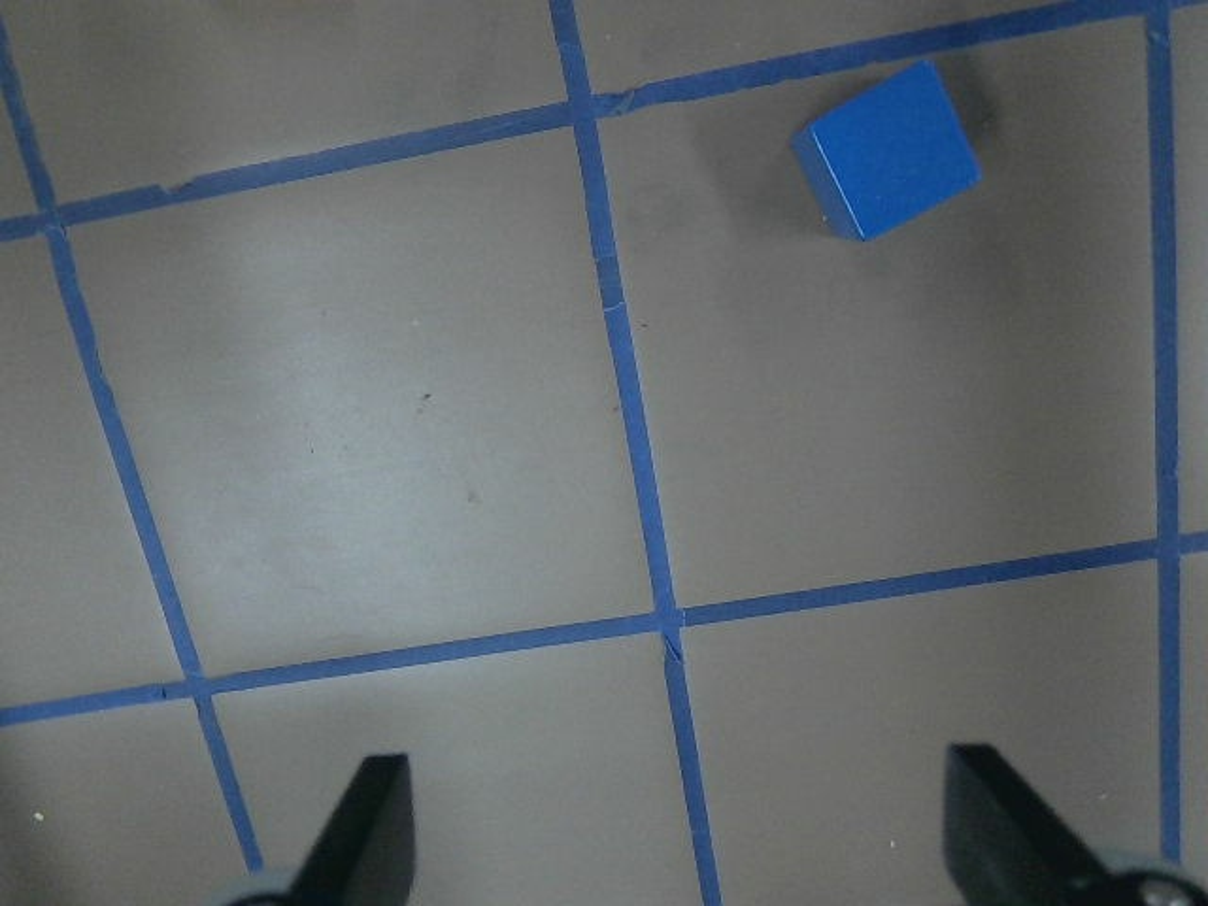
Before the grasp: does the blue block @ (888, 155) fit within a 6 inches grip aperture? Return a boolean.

true

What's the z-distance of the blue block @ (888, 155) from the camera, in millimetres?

326 millimetres

